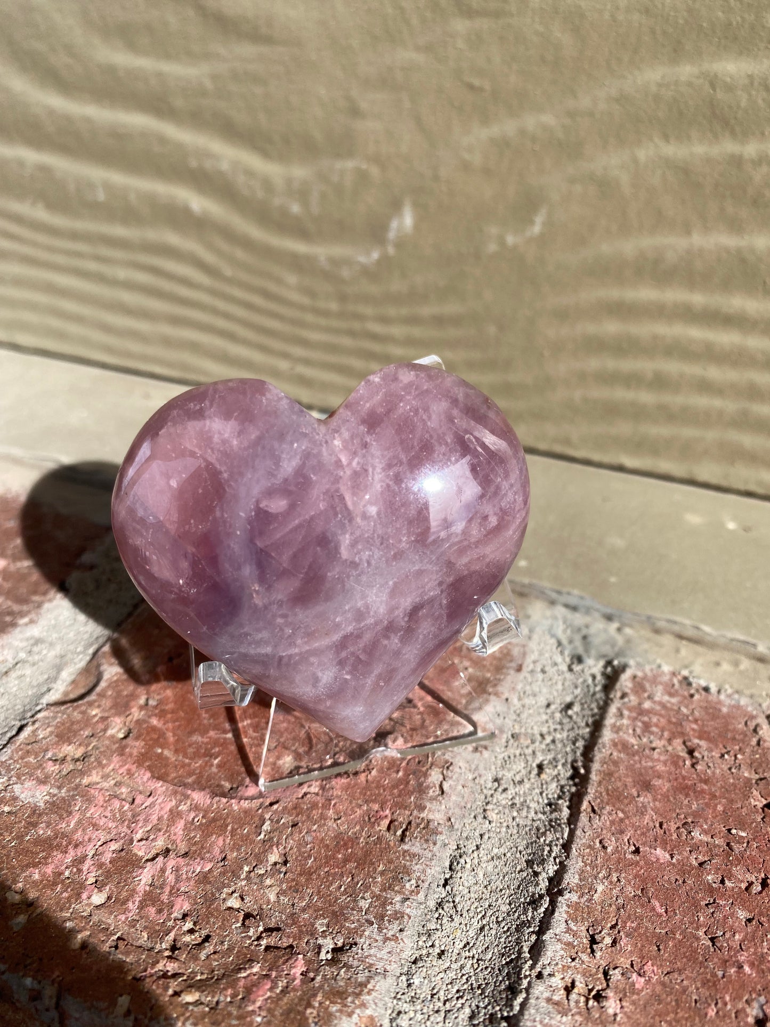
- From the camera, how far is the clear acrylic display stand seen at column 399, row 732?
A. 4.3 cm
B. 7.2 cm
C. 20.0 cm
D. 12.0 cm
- C.
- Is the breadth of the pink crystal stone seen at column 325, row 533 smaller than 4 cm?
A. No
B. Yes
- A.
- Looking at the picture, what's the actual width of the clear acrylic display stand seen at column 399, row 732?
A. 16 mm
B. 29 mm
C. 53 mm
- C.
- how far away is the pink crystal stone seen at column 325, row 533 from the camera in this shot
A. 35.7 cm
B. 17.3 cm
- B.
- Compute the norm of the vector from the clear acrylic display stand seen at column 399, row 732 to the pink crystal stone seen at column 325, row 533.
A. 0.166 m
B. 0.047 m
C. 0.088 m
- B.
